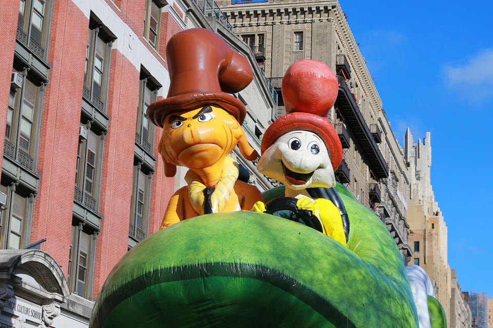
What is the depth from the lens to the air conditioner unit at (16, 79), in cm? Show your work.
Edges: (16, 71), (16, 88)
Real span across the view ~ 41.2 cm
Span in the image = 88 - 71 = 17 px
Focal length ~ 760 px
Depth = focal length * real span / span in the image = 760 * 41.2 / 17 = 1841.9 cm
